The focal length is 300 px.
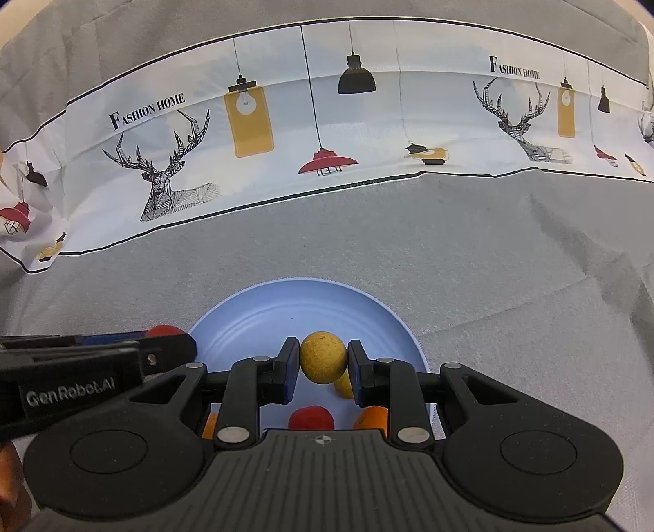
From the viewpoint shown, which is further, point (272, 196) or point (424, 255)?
point (272, 196)

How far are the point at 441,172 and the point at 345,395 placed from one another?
1.003 ft

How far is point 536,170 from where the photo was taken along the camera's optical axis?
0.374m

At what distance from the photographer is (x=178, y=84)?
1.158 ft

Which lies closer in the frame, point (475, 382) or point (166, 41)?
point (475, 382)

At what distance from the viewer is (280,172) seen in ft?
1.322

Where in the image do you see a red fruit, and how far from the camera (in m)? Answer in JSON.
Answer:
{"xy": [310, 417], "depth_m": 0.186}

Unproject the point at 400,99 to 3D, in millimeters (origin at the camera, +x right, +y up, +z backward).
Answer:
(120, 273, -412)

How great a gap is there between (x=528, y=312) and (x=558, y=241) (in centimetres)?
11.9

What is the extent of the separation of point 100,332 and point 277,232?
232 mm

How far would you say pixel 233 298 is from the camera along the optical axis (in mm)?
250

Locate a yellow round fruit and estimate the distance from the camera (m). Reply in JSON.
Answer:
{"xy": [322, 357], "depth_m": 0.128}

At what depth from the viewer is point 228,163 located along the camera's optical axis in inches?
16.69

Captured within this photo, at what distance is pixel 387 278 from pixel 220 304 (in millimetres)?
152

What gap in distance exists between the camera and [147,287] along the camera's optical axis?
0.300m

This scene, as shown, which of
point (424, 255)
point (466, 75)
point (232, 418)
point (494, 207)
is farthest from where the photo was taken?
point (466, 75)

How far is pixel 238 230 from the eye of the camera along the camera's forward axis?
1.113 feet

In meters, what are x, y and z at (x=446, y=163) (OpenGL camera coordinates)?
(0.166, 0.150, -0.371)

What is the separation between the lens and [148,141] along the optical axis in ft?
1.311
